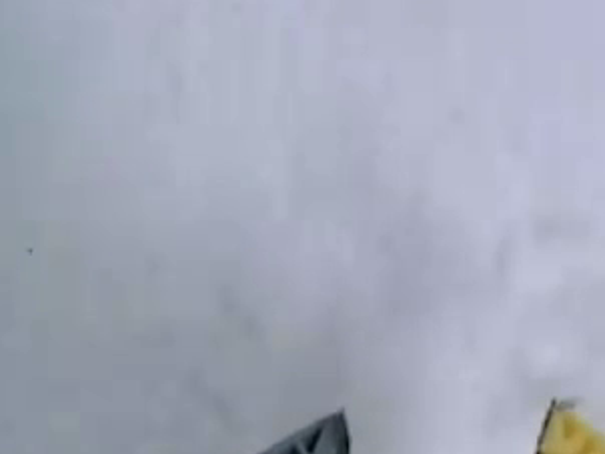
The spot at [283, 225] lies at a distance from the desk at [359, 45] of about 1.5 inches.
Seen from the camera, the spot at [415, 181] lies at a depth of 6.6 inches.
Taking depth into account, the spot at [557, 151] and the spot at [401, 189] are 1.2 inches apart.
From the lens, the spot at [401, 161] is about 6.6 inches away.
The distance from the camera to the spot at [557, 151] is 6.5 inches.
